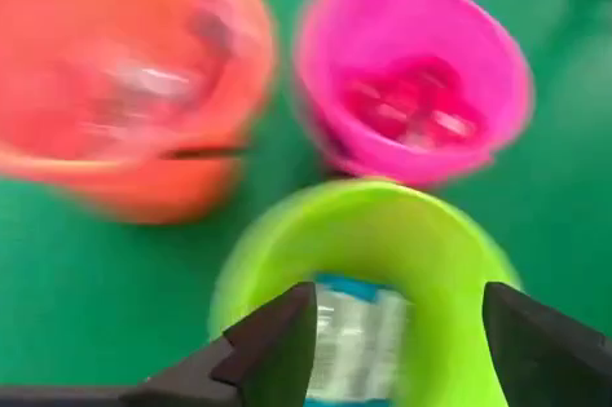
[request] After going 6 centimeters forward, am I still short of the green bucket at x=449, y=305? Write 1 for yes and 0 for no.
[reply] 1
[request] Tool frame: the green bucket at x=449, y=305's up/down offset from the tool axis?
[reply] Around 7.7 centimeters down, I think.
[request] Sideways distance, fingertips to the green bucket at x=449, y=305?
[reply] Around 4.0 centimeters right.
